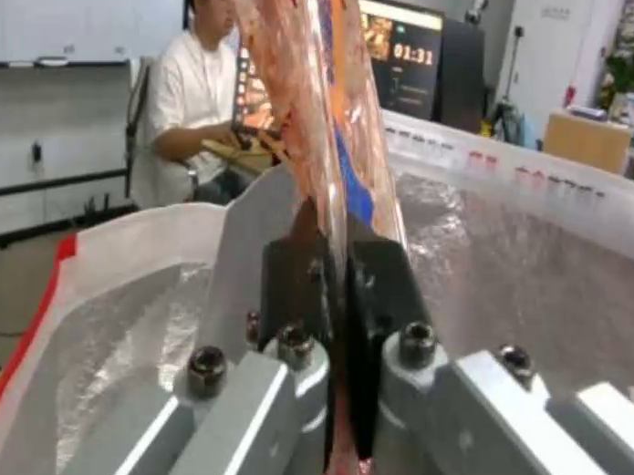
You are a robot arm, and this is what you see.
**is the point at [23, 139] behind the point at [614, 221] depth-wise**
Yes.

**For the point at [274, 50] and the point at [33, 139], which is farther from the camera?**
point at [33, 139]

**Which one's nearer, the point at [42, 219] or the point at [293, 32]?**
point at [293, 32]

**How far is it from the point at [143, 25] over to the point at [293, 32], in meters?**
3.13

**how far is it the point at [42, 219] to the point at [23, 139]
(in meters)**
0.39

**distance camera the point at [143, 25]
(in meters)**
2.85

